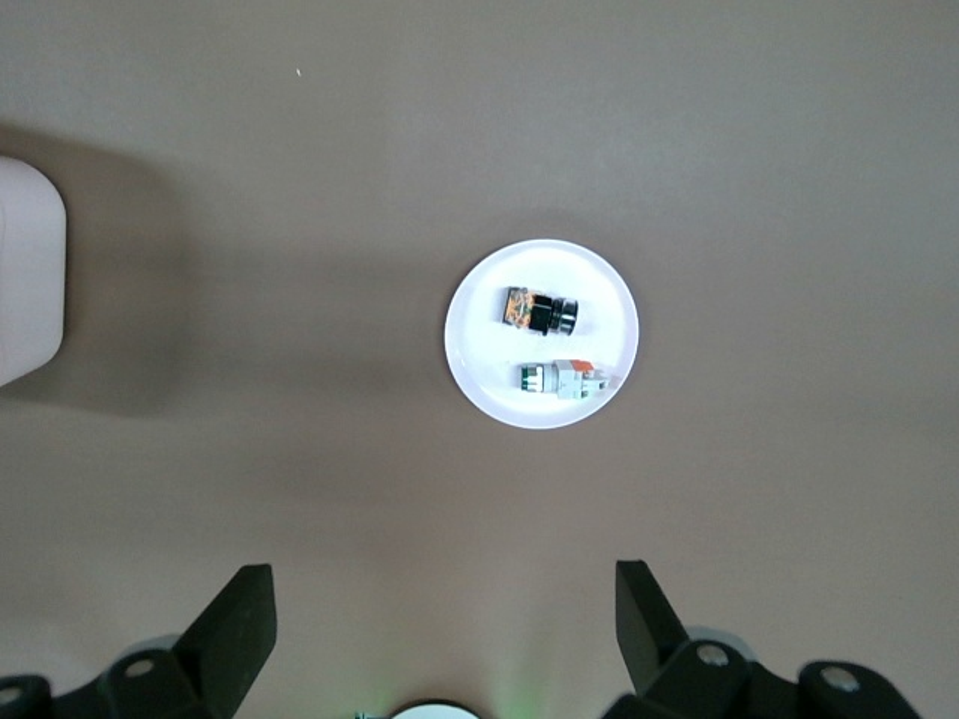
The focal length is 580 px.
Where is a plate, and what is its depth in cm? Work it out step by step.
Position in the image: (487, 351)
Opposite edges: (445, 334), (639, 334)
Apparent size = 639 - 445 = 194 px
True size ≈ 18.4 cm
Depth = focal length × true size / apparent size = 580 × 18.4 / 194 = 55.0 cm
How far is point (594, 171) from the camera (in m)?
0.53
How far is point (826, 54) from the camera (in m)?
0.50
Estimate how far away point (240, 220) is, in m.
0.53
